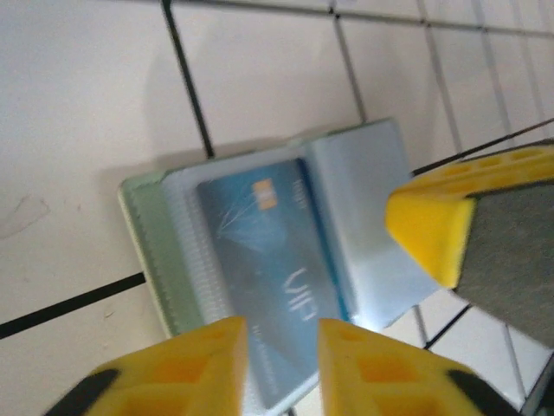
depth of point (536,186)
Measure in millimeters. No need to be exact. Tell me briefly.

93 mm, roughly.

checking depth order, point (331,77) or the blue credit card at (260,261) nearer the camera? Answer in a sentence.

Pretty sure it's the blue credit card at (260,261).

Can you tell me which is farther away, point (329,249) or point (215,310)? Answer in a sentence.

It would be point (329,249).

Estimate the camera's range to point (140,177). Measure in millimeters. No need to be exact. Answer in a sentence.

Point (140,177) sits about 118 mm away.

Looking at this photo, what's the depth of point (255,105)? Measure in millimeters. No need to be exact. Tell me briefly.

152 mm, roughly.

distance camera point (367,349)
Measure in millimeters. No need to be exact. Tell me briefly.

Depth: 72 mm.

